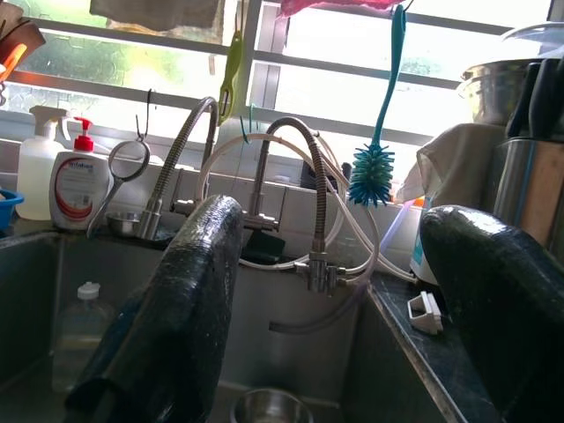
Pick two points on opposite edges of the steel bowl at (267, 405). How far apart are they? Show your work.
True size: about 10.8 cm
Edge pixels: (233, 405), (305, 405)
Apparent size = 305 - 233 = 72 px
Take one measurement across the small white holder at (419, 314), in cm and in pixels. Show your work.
True size: about 3.7 cm
Edge pixels: (408, 316), (439, 311)
Apparent size = sqrt((439 - 408)^2 + (316 - 311)^2) = 31 px
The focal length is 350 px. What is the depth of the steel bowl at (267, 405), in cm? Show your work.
Depth = focal length * true size / apparent size = 350 * 10.8 / 72 = 52.5 cm
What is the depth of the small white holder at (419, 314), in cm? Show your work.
Depth = focal length * true size / apparent size = 350 * 3.7 / 31 = 41.8 cm
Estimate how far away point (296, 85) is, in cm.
68.1
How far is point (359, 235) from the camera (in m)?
0.549
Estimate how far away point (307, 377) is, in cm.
60.0
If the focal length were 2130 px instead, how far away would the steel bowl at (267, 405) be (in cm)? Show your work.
Depth = focal length * true size / apparent size = 2130 * 10.8 / 72 = 319.5 cm
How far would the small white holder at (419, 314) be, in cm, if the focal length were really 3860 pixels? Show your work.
Depth = focal length * true size / apparent size = 3860 * 3.7 / 31 = 460.7 cm
